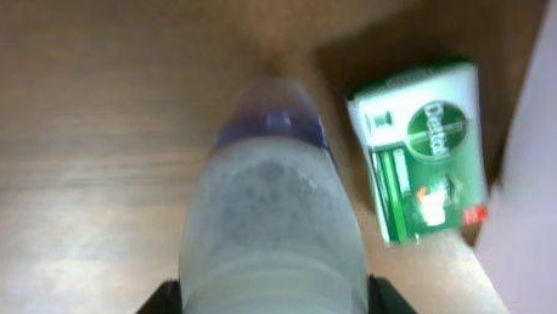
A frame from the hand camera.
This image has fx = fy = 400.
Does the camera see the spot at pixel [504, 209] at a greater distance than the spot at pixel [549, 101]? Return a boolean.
True
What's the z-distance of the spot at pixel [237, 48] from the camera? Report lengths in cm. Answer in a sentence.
From the lens, the spot at pixel [237, 48] is about 19.0 centimeters away.
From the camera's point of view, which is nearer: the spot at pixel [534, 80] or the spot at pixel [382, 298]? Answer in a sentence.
Looking at the spot at pixel [534, 80] and the spot at pixel [382, 298], the camera sits closer to the spot at pixel [382, 298].
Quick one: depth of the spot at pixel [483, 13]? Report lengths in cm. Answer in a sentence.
The estimated depth of the spot at pixel [483, 13] from the camera is 17.9 centimeters.
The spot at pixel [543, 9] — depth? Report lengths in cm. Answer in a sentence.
Along the camera's viewing axis, the spot at pixel [543, 9] is 17.7 centimeters out.
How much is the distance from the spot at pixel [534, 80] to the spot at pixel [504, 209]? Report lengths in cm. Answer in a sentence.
In the real scene, the spot at pixel [534, 80] and the spot at pixel [504, 209] are separated by 6.8 centimeters, point to point.
